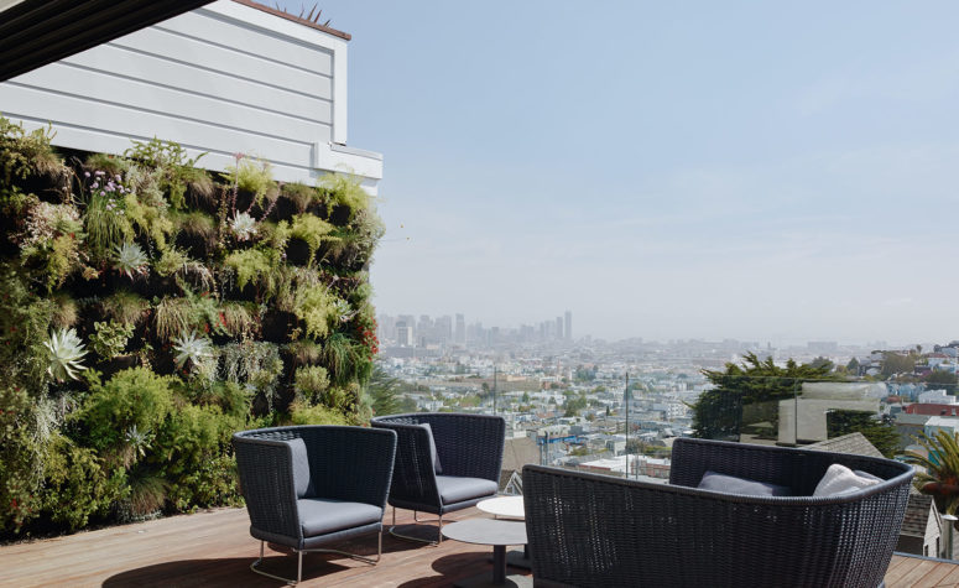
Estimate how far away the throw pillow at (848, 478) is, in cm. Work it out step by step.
Edges: (814, 489), (883, 480)
True size ≈ 32.2 cm
Apparent size = √((883 - 814)² + (489 - 480)²) = 70 px
Focal length ≈ 760 px
Depth = focal length · true size / apparent size = 760 · 32.2 / 70 = 349.6 cm
